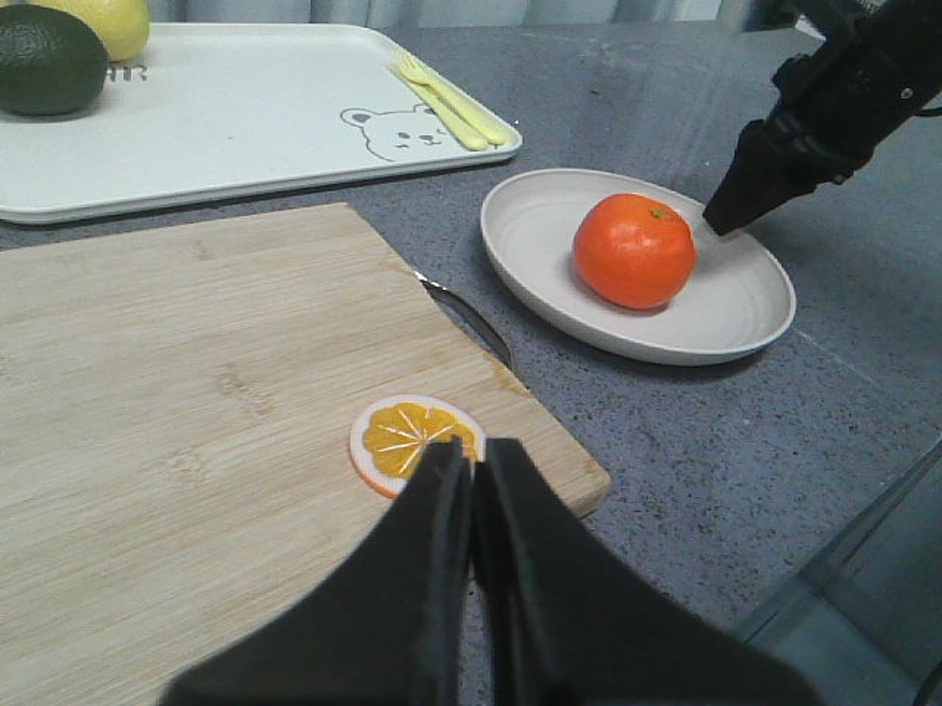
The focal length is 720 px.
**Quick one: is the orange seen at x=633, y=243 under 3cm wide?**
no

